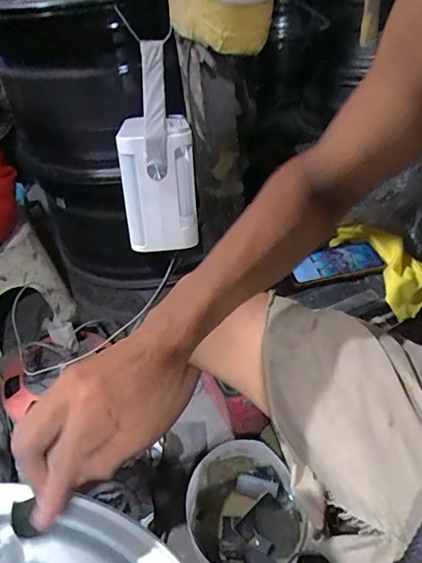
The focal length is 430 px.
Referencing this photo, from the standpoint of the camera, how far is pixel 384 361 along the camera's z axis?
1.426ft

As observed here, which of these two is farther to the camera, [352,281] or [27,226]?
[27,226]

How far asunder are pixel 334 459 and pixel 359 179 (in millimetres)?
252

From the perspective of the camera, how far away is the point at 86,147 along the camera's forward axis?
0.796 metres

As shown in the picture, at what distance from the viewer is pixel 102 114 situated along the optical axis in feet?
2.886

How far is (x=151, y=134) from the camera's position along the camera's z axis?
0.552 m

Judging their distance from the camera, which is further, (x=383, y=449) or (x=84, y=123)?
(x=84, y=123)

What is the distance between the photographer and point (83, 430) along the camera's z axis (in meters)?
0.310

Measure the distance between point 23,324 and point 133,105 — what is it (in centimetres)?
52.3

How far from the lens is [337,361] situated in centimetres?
45.2

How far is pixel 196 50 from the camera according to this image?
539 millimetres

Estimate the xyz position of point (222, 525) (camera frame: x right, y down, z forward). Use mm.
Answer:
(16, 332, 594)

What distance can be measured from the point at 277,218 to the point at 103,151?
49.8 cm

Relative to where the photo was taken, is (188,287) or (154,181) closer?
(188,287)

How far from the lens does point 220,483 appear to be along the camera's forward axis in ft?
2.092

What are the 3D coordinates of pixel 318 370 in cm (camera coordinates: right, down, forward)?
(11.3, 9.3, 45.6)

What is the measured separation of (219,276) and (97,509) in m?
0.216

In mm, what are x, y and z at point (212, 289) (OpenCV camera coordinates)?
(1, 7, 387)

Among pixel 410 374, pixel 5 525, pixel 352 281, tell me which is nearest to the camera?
pixel 5 525

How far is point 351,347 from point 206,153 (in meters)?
0.341

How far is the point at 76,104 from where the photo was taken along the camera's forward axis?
790 millimetres

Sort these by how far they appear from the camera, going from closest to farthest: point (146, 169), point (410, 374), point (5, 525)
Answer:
1. point (5, 525)
2. point (410, 374)
3. point (146, 169)

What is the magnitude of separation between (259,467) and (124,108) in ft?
2.398
